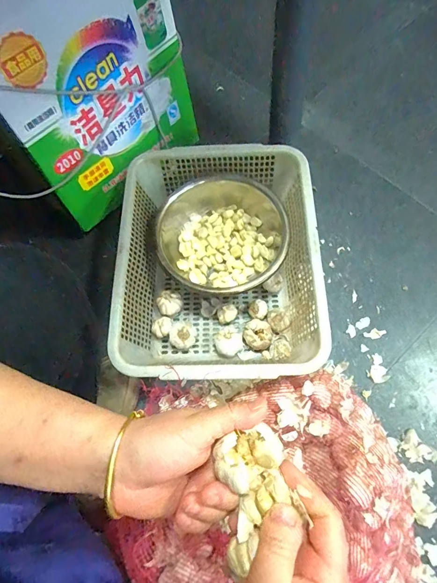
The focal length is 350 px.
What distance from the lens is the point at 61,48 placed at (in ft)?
1.856

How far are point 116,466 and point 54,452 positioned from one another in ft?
0.155

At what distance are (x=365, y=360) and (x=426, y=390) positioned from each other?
0.391ft

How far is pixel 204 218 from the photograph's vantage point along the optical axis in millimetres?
811

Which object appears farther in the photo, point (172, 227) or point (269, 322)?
point (172, 227)

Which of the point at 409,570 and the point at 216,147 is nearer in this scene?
the point at 409,570

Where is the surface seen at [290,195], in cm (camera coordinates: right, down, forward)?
(15.6, -20.8, 76.6)

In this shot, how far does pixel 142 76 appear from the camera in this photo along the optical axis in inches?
26.68

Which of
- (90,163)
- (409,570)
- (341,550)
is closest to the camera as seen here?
(341,550)

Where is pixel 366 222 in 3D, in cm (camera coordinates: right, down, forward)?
(34.2, -16.0, 81.5)

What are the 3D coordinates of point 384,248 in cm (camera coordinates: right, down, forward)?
(37.2, -9.6, 78.7)

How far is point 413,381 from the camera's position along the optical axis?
0.674 meters

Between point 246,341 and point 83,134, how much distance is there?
1.637ft

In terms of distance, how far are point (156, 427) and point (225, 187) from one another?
2.194 feet

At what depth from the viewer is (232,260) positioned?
0.772 m

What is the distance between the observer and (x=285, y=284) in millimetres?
736

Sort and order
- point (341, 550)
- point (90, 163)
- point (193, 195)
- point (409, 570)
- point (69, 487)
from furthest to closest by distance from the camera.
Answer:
1. point (193, 195)
2. point (90, 163)
3. point (409, 570)
4. point (69, 487)
5. point (341, 550)

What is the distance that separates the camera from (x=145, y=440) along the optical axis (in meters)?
0.238

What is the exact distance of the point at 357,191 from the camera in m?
0.843

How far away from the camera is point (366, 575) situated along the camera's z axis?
47.1cm

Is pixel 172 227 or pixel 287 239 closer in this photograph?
pixel 287 239

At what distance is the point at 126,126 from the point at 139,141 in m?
0.050

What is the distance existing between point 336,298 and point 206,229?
0.324 metres
